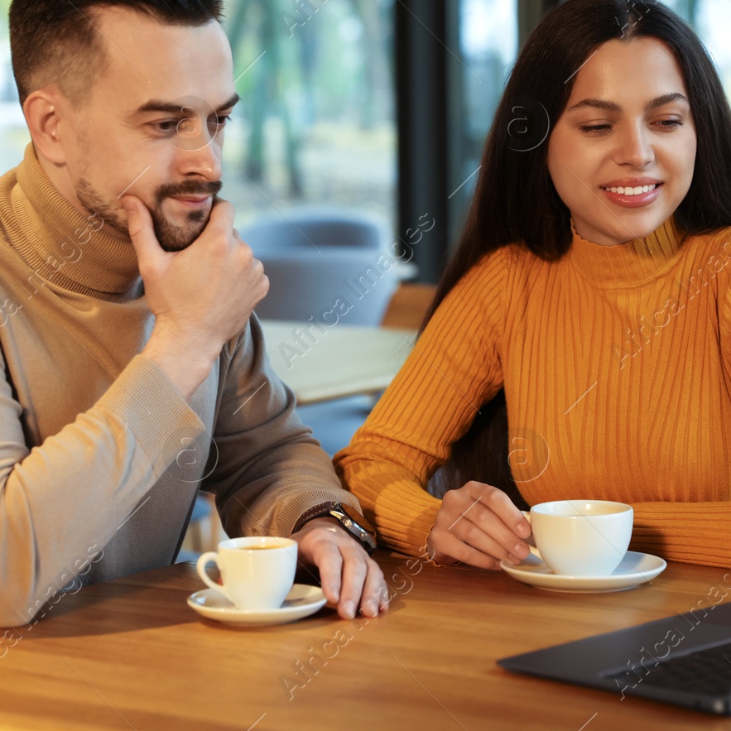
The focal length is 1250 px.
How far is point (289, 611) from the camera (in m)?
1.214
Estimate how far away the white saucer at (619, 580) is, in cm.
131.5
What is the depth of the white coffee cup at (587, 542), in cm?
130.0
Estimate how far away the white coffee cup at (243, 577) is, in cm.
121.4
